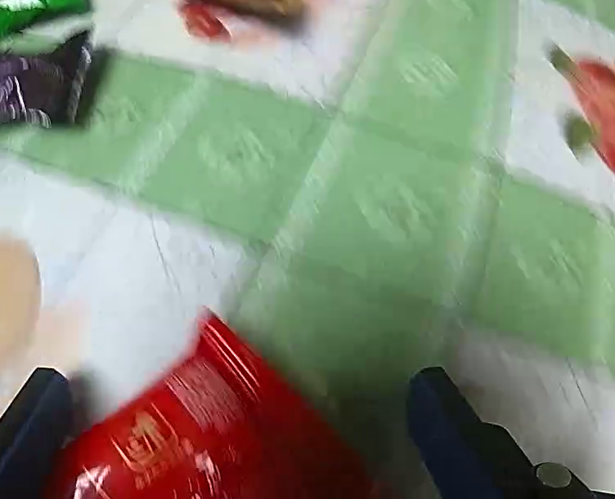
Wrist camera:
1. Which one is closer to the lens, the spot at column 92, row 91 or the spot at column 343, row 434, in this image?
The spot at column 343, row 434.
2. Looking at this photo, is the spot at column 561, row 145 farther from the camera than the spot at column 305, row 430?
Yes.
3. Need depth of the spot at column 117, row 59 from the camera.
17.6cm.
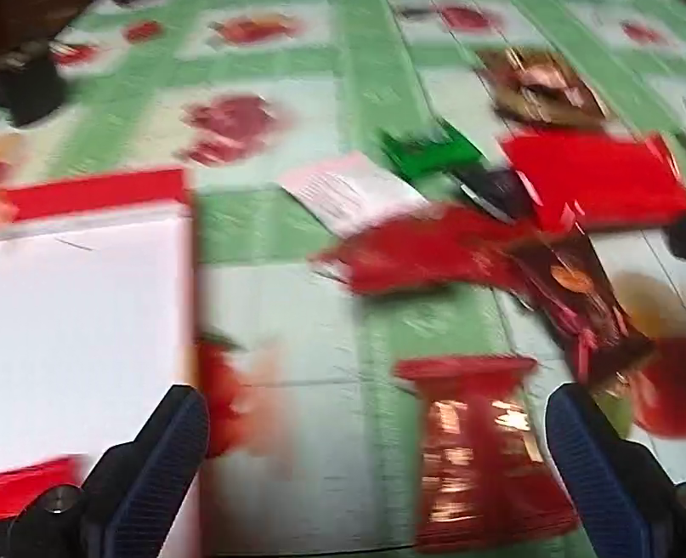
4. Which one is closer to the lens, the spot at column 103, row 104 or the spot at column 613, row 387, in this image?
The spot at column 613, row 387.
5. Looking at this photo, is the spot at column 591, row 71 farther from the camera than the spot at column 655, row 10?
No.
6. Need depth of the spot at column 518, row 231 from the camera.
22.7cm.
